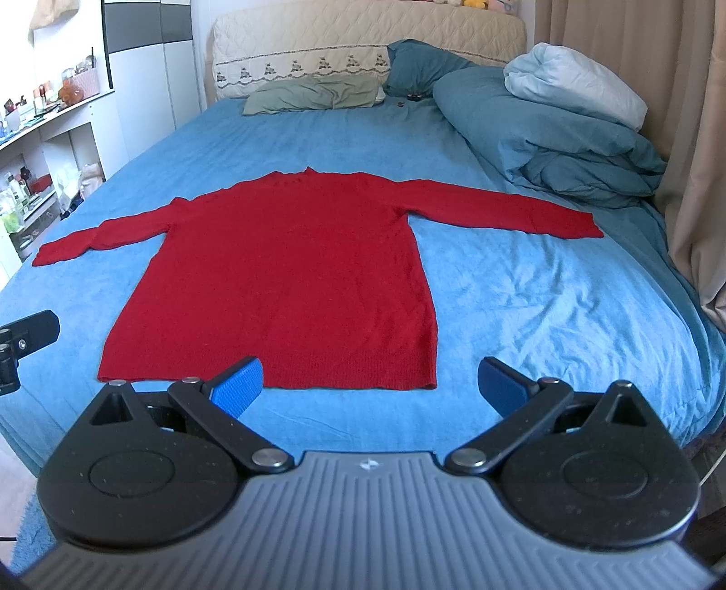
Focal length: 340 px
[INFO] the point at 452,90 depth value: 109 centimeters
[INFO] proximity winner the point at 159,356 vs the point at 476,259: The point at 159,356
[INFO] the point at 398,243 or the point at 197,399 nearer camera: The point at 197,399
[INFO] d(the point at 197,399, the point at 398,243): 49 centimeters
